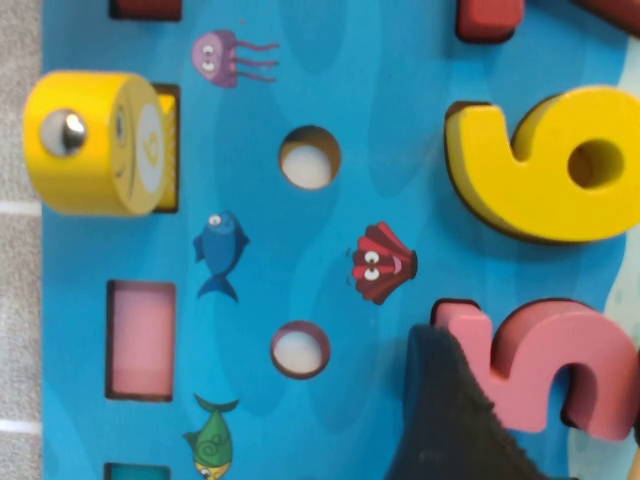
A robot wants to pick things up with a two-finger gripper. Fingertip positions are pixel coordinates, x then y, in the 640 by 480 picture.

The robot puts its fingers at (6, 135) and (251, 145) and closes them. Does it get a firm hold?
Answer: Yes

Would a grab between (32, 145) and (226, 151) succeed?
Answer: Yes

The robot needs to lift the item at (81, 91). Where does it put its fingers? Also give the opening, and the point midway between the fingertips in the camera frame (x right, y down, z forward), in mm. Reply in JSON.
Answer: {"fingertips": [[124, 258], [140, 32]], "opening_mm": 40, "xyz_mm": [-34, -18, 110]}

